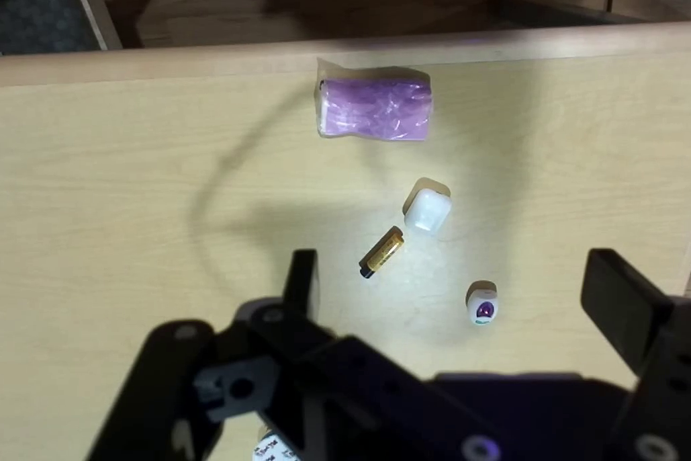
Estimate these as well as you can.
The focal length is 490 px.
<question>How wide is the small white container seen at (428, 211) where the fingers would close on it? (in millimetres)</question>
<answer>Width-wise, the small white container seen at (428, 211) comes in at 43 millimeters.</answer>
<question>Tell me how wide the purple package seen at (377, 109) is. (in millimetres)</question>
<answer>The purple package seen at (377, 109) has a width of 58 millimeters.</answer>
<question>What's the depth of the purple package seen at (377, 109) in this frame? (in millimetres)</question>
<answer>The distance from the camera to the purple package seen at (377, 109) is 494 millimeters.</answer>
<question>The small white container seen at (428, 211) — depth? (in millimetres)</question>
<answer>The range from the camera to the small white container seen at (428, 211) is 562 millimeters.</answer>
